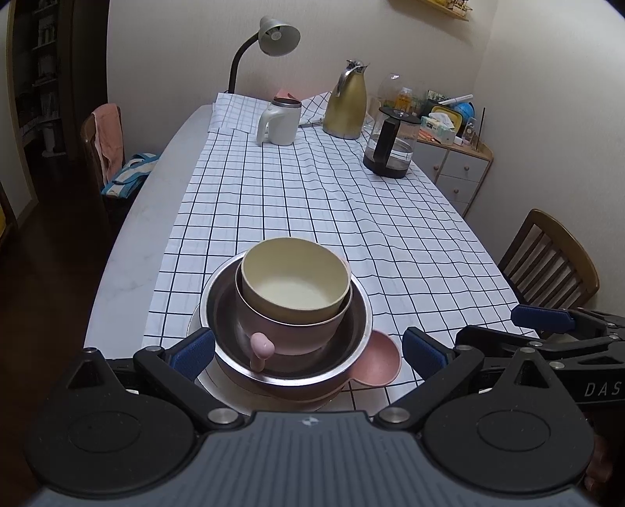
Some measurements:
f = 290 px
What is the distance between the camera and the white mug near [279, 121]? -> 75.6 cm.
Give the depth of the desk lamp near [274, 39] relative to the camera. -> 76.1 cm.
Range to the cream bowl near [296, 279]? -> 31.6 cm.
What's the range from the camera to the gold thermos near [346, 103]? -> 87.4 cm.
